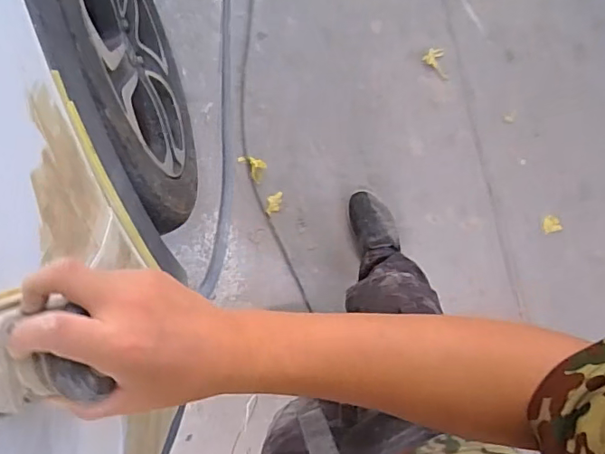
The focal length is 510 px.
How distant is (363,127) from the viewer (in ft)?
3.964

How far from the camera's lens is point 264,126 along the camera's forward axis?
3.966 ft

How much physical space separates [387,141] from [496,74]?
0.964 feet

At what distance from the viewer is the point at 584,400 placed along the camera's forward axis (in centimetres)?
29.1

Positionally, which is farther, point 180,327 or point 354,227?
point 354,227

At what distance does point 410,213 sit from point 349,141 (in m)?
0.227

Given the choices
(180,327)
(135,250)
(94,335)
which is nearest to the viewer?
(94,335)

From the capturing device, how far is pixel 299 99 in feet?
3.918

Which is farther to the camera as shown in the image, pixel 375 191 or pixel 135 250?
pixel 375 191

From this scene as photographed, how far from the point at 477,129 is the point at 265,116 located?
505 mm

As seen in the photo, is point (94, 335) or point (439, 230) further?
point (439, 230)

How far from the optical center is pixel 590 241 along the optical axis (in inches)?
49.90

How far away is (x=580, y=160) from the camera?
123.9 centimetres

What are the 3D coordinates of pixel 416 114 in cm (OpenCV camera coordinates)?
(26.7, -26.4, 120.1)

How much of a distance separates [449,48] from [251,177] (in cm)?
54.9

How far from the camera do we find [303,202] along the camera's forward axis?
3.977 ft

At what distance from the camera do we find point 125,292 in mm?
315

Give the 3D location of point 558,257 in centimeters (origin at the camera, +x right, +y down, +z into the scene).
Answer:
(63.8, 7.6, 128.2)

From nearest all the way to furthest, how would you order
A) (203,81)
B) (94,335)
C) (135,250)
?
(94,335), (135,250), (203,81)

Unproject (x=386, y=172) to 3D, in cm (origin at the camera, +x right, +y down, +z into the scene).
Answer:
(20.0, -13.0, 121.7)

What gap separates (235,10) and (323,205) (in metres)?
0.490

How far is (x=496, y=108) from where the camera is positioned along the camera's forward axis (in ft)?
3.930

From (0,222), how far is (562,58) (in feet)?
4.187
